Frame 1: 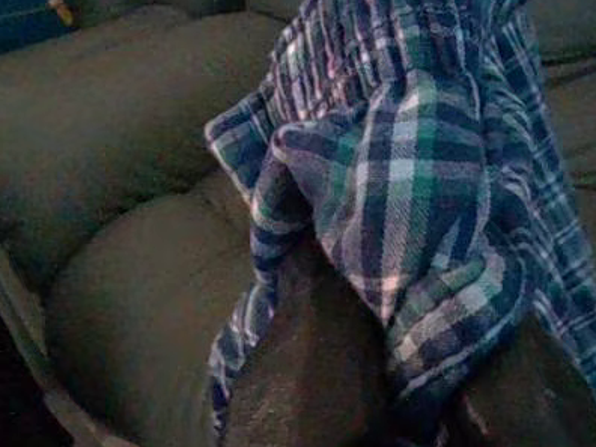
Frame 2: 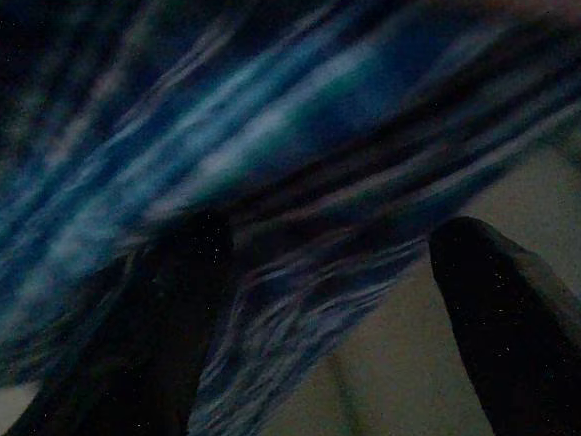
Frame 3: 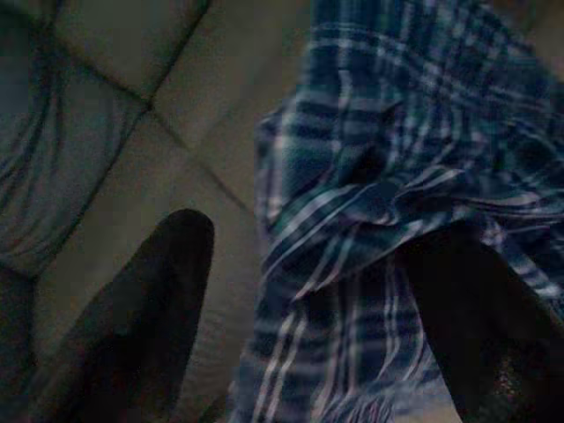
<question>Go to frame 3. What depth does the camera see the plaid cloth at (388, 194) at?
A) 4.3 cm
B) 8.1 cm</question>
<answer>B</answer>
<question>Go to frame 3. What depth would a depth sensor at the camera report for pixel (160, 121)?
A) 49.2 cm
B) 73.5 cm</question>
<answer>B</answer>
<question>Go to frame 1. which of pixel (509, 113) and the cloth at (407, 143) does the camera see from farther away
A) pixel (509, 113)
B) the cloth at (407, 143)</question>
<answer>A</answer>
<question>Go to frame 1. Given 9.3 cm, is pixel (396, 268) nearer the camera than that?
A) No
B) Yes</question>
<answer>B</answer>
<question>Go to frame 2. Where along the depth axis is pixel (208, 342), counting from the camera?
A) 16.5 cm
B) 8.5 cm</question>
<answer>B</answer>
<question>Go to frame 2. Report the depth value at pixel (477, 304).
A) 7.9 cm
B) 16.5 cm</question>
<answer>A</answer>
